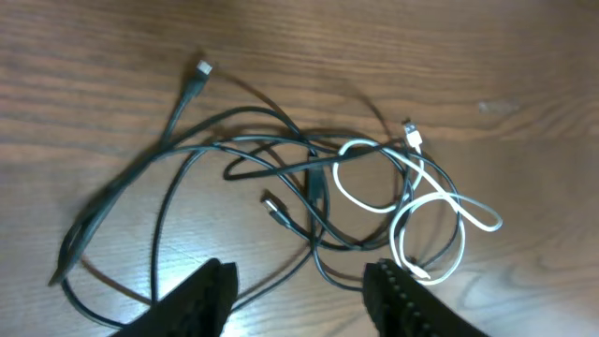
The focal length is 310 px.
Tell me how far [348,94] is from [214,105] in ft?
0.432

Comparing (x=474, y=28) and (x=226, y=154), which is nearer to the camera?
(x=226, y=154)

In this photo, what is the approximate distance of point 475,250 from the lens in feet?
1.320

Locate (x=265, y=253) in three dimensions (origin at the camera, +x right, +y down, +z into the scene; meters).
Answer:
(-0.033, 0.078, 0.280)

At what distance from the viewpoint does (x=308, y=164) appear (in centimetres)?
28.1

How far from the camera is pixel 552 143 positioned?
458mm

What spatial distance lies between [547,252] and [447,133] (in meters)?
0.293

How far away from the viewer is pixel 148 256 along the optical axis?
240 mm

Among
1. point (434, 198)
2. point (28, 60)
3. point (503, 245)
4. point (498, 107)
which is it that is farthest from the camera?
point (503, 245)

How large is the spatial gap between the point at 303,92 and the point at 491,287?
0.383m

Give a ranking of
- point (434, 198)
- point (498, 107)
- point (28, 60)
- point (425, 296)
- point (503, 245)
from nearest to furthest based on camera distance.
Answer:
1. point (425, 296)
2. point (28, 60)
3. point (434, 198)
4. point (498, 107)
5. point (503, 245)

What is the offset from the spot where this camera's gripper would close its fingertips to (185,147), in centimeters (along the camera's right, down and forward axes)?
(-9.1, -5.1, 14.6)

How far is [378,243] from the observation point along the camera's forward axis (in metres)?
0.332

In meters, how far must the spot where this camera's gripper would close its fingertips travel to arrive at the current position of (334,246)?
0.222

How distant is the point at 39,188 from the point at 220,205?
12.5cm

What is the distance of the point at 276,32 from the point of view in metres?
0.269

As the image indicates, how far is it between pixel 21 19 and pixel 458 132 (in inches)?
16.44

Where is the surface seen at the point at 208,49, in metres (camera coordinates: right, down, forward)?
(-0.076, -0.098, 0.247)

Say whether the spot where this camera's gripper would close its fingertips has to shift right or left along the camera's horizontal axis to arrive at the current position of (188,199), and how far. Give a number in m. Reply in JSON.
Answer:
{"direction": "left", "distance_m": 0.092}

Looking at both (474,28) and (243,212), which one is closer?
(243,212)

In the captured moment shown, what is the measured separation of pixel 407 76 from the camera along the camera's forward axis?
33.3cm

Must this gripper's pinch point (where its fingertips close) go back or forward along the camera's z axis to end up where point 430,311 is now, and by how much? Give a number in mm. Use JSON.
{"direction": "back", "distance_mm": 32}

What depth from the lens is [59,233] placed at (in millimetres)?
215

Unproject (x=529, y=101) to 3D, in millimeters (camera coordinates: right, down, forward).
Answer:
(323, -96, 426)

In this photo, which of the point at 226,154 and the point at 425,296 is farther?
the point at 226,154

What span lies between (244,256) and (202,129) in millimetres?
117

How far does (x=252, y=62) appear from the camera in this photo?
0.262 metres
